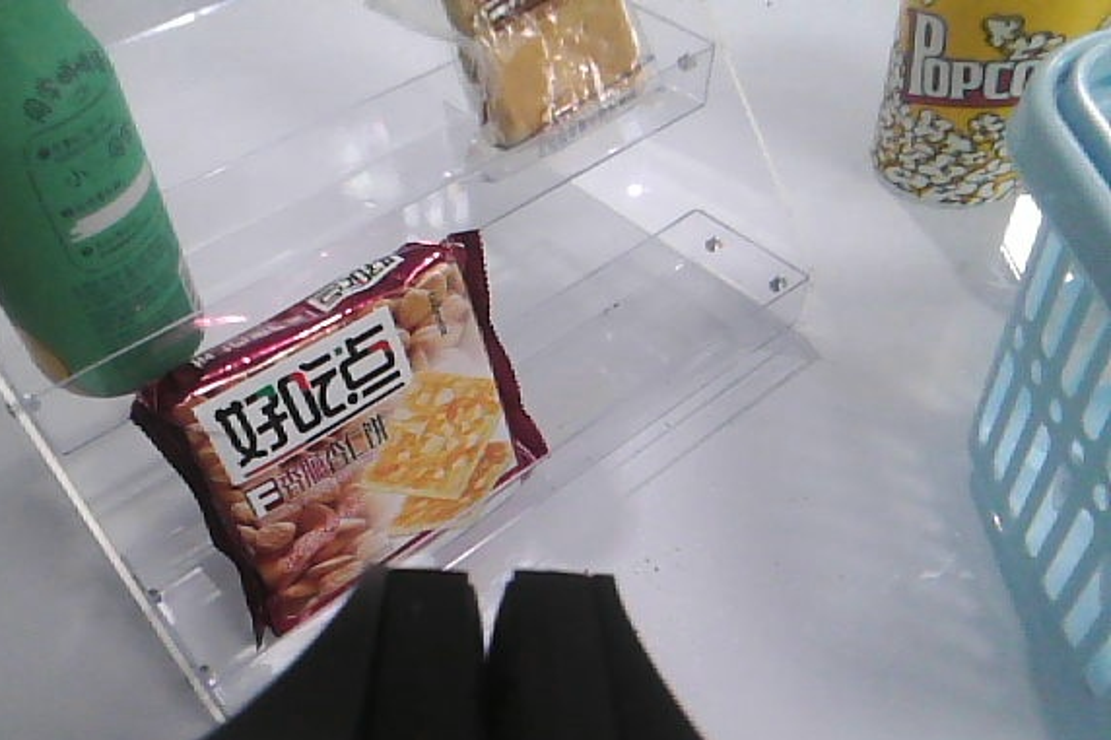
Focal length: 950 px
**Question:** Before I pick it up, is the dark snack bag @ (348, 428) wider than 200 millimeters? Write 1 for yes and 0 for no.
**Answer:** 0

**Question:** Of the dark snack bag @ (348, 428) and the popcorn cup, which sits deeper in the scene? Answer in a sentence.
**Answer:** The popcorn cup is more distant.

